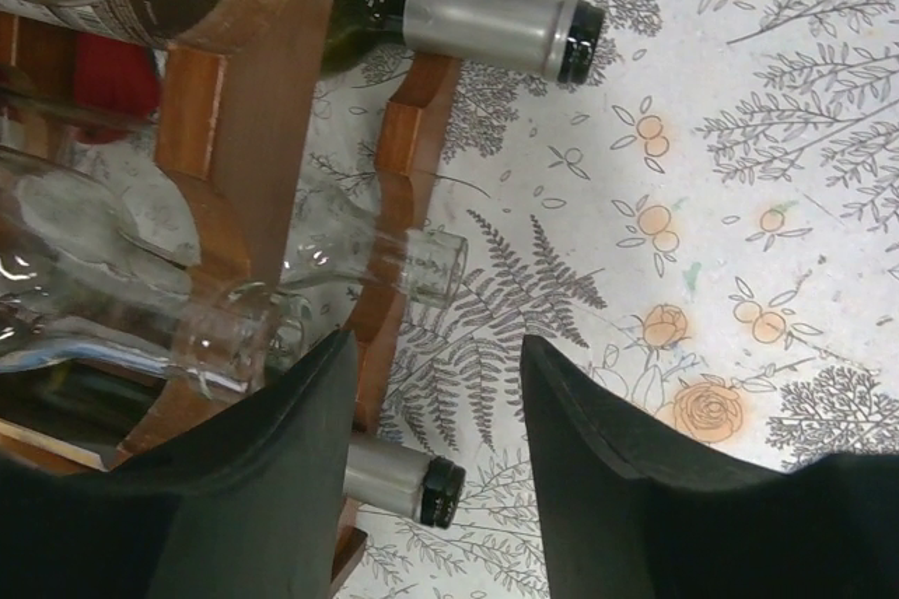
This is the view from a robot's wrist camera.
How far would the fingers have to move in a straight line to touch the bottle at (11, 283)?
~10.5 centimetres.
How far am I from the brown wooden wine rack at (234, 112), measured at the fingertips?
~7.1 centimetres.
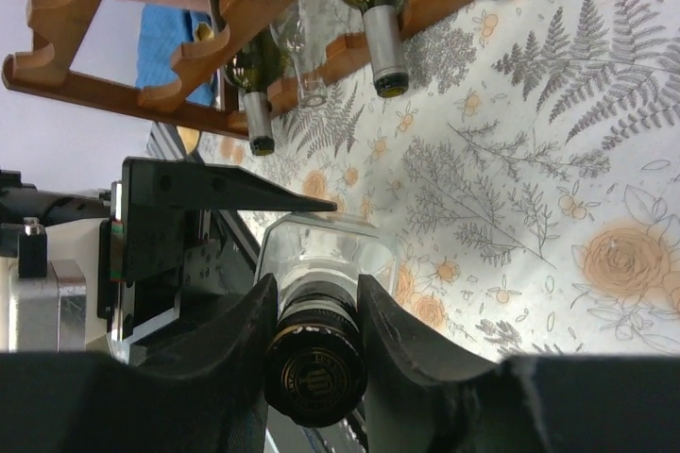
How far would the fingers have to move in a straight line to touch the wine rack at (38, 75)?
~37.1 centimetres.
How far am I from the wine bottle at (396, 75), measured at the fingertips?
~23.8 centimetres.
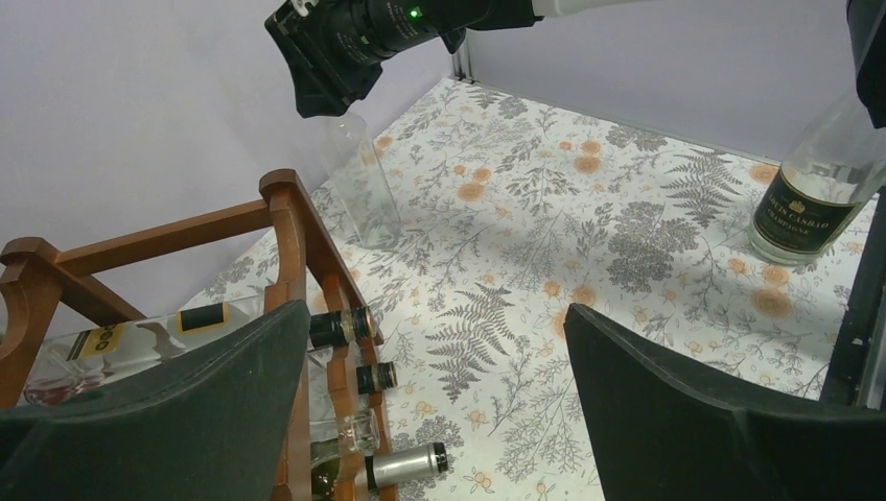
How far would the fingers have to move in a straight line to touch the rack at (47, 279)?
~36.7 centimetres.
